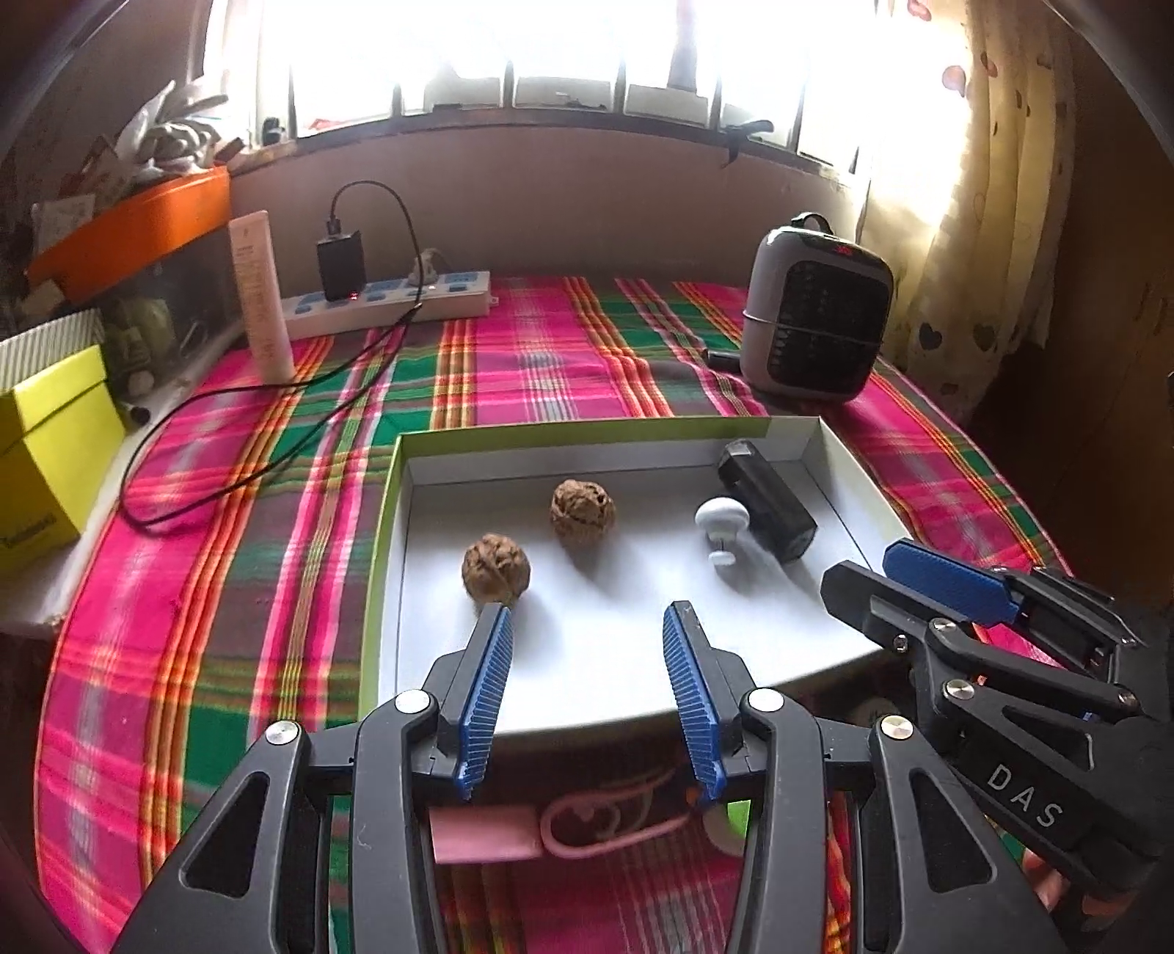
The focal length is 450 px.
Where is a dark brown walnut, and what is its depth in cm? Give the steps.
Pixel: (580, 505)
Edges: (550, 511), (615, 511)
Span in the image = 615 - 550 = 65 px
Actual span ≈ 2.8 cm
Depth = focal length * actual span / span in the image = 450 * 2.8 / 65 = 19.4 cm
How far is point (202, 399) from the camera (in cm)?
28.4
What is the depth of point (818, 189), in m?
0.507
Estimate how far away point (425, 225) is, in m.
0.455
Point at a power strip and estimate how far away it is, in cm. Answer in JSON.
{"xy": [458, 293], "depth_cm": 38.0}
